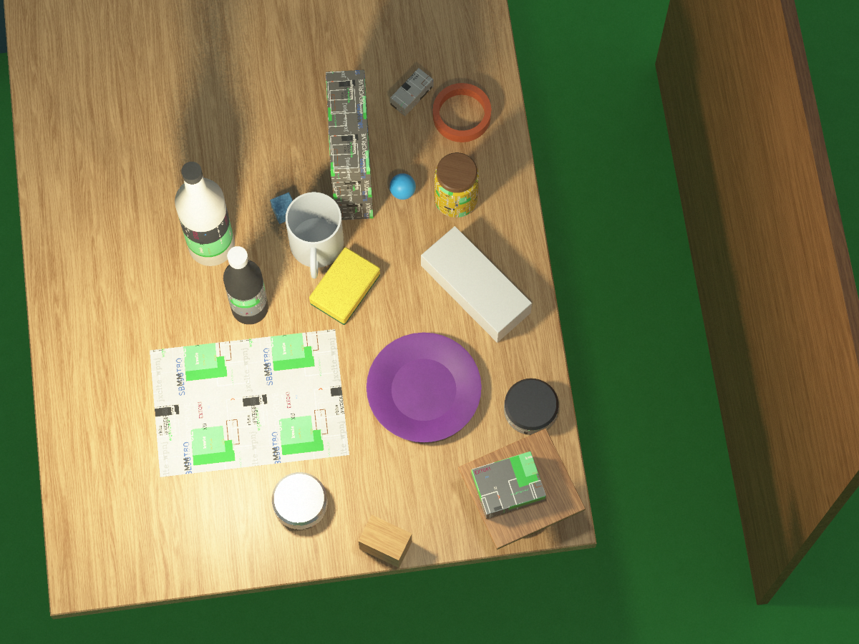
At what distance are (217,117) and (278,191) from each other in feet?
0.552

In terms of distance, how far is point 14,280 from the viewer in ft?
13.330

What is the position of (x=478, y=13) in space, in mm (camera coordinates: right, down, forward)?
(83, -520, 3511)

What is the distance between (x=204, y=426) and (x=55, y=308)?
31.5 centimetres

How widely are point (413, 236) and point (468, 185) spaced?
5.94 inches

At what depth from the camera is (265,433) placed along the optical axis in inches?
128.75

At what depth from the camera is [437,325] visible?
10.924 ft

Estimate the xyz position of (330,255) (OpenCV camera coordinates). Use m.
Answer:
(-0.159, -0.106, 3.331)

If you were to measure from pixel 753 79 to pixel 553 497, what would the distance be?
0.753 m

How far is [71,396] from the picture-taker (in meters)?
3.290

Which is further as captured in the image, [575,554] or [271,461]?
[575,554]

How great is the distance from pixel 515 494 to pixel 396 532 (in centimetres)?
20.3

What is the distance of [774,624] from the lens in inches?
151.26

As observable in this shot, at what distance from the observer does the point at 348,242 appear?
337.6 centimetres

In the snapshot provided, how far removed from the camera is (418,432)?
3.257 m

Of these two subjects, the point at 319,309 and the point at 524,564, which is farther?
the point at 524,564

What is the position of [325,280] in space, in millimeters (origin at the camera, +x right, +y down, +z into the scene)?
(-166, -66, 3322)

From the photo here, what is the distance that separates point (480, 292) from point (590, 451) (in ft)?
2.467

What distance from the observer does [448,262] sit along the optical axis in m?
3.312

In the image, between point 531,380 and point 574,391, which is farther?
point 574,391

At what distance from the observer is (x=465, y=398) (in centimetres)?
327.7
